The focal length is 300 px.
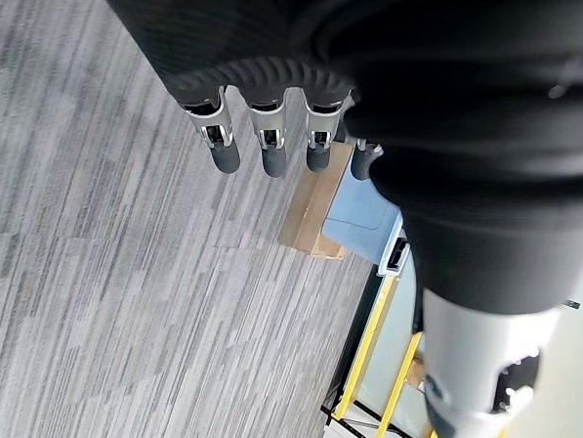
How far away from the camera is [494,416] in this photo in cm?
6.9

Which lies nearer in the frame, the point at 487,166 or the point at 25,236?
the point at 487,166

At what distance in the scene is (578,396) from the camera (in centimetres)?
176.7

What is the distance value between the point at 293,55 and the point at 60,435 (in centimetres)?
88.9

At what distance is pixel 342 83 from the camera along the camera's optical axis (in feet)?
0.358

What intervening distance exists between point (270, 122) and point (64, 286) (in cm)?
59.8

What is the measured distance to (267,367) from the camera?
4.214ft

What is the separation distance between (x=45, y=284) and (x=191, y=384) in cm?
56.5

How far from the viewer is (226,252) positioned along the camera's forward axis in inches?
34.49

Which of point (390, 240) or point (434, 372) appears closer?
point (434, 372)

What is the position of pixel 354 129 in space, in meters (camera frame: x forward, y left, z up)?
(0.073, -0.015, 0.021)

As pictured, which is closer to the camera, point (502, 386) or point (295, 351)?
point (502, 386)

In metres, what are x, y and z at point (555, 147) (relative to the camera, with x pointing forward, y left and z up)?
(0.047, -0.040, 0.011)

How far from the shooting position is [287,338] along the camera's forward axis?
137.3 centimetres

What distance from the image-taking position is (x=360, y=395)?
2325mm

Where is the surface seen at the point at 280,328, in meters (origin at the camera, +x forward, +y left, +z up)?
(1.290, 0.046, -0.473)

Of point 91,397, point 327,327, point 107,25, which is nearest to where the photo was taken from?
point 107,25

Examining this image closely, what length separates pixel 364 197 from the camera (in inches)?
37.78

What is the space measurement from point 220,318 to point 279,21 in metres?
0.961

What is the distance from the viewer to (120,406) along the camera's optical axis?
0.732 meters

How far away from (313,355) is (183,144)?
146.0 centimetres

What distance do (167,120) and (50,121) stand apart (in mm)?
194

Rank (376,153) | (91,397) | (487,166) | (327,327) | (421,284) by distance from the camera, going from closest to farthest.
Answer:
(487,166) → (421,284) → (376,153) → (91,397) → (327,327)
